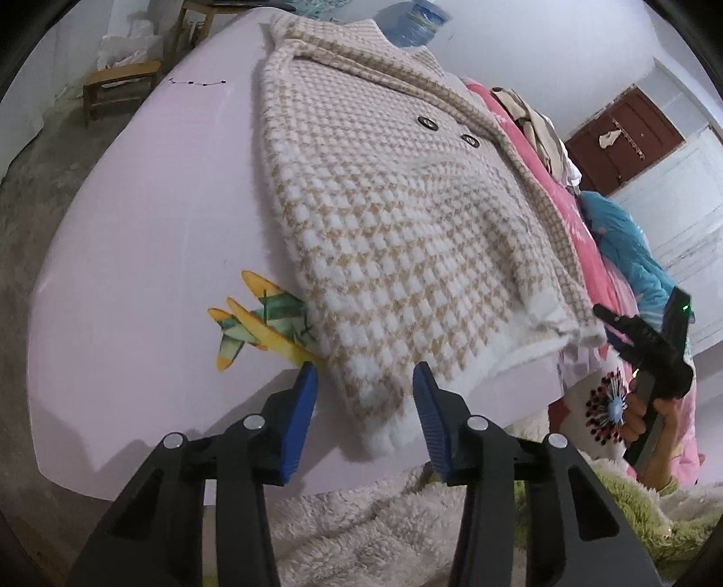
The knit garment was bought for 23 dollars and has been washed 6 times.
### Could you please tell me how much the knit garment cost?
23 dollars

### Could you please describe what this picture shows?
A tan-and-white houndstooth knit garment with dark buttons is laid out on a lilac sheet, with black gripper jaws in the foreground and a hand holding another black device on the right.

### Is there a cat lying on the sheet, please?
No, there is no cat on the sheet.

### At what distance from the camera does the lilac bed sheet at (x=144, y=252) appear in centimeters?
10.0cm

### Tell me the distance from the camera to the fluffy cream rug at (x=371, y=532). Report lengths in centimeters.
11.1cm

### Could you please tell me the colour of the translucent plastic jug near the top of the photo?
Blue

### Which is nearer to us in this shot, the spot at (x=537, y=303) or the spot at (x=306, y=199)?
the spot at (x=306, y=199)

